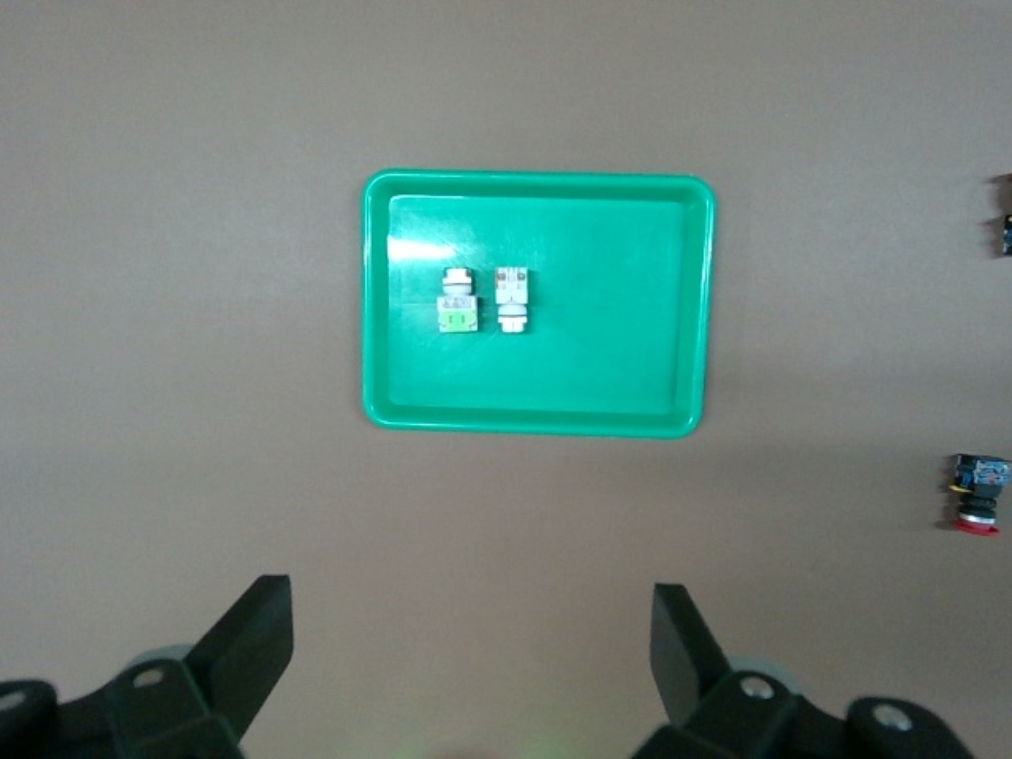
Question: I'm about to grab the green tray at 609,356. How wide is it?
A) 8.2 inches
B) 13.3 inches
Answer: B

